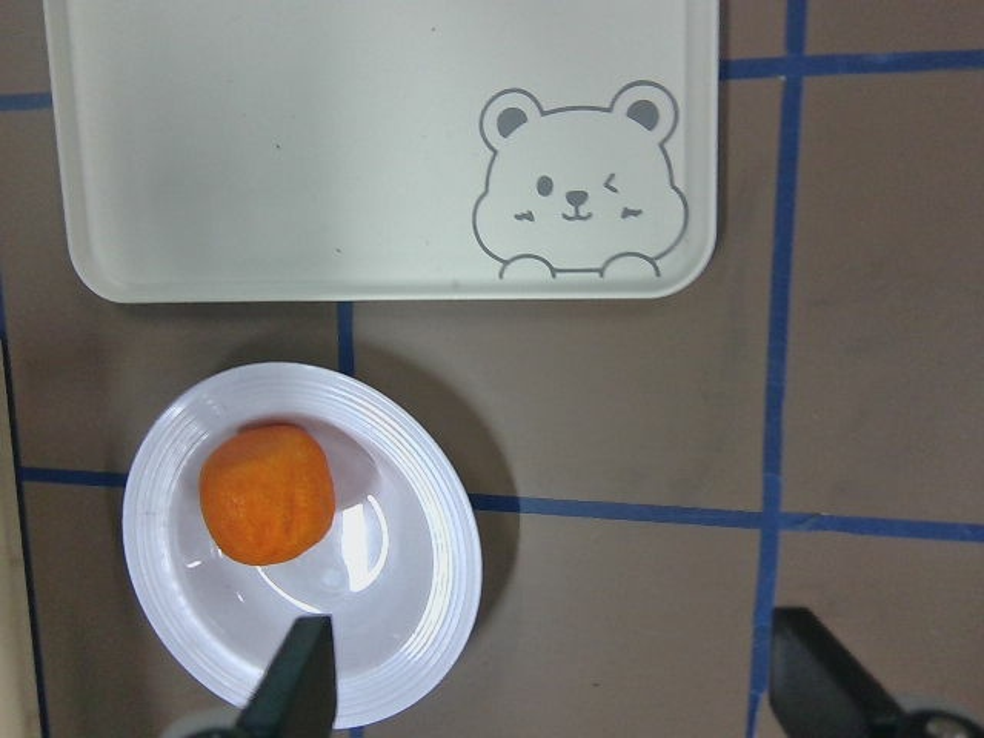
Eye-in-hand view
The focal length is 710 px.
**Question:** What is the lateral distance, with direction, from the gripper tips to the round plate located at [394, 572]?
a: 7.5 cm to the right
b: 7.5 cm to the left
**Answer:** b

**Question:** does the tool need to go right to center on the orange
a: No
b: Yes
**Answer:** a

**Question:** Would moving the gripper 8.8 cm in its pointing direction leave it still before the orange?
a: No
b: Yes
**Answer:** b

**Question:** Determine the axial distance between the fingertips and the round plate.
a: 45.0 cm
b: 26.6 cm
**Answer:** b

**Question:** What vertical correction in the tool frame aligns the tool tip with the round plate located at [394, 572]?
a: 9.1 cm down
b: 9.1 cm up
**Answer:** a

